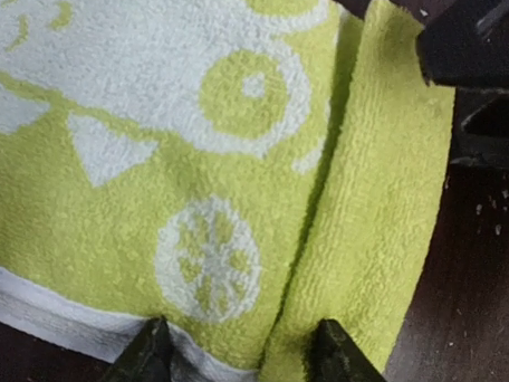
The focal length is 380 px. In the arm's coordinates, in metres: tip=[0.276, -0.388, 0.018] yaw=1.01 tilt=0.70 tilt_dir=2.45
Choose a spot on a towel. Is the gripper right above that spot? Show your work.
Towel: pixel (133, 126)
Going straight down, the gripper lands at: (242, 338)
Gap right in the picture ≈ -0.029 m
Gap up in the picture ≈ 0.056 m
Picture right, in the arm's axes = (cos(yaw), sin(yaw)) = (cos(1.01), sin(1.01)) = (0.532, 0.847)
Picture up, in the arm's axes = (-sin(yaw), cos(yaw)) = (-0.847, 0.532)
Move = gap right × picture right + gap up × picture up = -0.029 × (0.532, 0.847) + 0.056 × (-0.847, 0.532) = (-0.063, 0.005) m
New position = tip + move = (0.276, -0.388) + (-0.063, 0.005) = (0.213, -0.383) m
Length of the move = √((-0.063)² + 0.005²) = 0.063 m
Lined up (within 0.02 m)? 0.063 ≥ 0.02, so no
